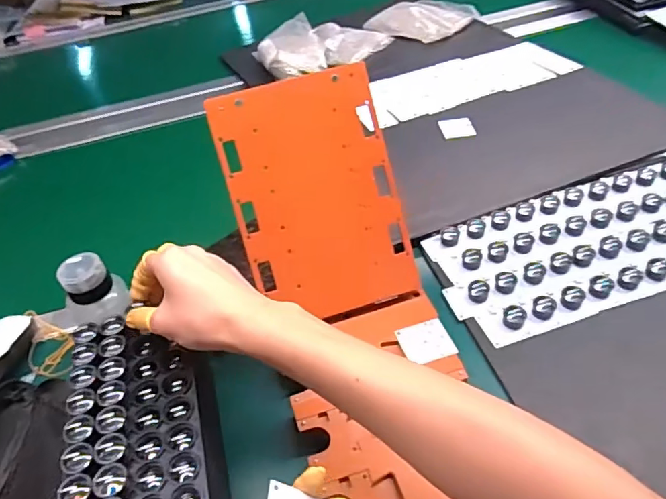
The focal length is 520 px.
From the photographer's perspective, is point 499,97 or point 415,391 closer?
point 415,391

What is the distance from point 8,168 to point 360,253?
70.6cm

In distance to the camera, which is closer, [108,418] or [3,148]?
[108,418]

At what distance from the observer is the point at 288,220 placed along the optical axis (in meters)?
0.50

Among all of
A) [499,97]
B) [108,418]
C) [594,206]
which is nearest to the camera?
[108,418]

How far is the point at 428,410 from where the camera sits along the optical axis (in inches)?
11.63

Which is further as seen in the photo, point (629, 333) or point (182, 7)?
point (182, 7)

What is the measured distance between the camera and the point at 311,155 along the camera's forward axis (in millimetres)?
505

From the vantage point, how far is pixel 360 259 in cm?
52.1

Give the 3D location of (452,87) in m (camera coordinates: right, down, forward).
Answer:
(0.195, -0.266, 0.872)

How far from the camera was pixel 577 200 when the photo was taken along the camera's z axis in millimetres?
656

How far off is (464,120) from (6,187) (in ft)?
2.55

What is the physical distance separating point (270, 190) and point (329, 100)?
0.10m

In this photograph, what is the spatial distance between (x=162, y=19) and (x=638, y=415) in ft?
4.42

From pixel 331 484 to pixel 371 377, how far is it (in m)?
0.15

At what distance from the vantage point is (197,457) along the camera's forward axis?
0.36 meters

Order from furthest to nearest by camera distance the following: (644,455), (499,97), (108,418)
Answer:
(499,97)
(644,455)
(108,418)

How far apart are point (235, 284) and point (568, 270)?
0.38 m

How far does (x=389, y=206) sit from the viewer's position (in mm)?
522

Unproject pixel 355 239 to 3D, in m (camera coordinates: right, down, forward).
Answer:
(0.022, -0.010, 0.519)

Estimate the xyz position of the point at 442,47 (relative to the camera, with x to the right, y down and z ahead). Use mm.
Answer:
(200, -374, 982)

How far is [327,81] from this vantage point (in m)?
0.50

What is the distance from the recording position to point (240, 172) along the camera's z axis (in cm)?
49.1
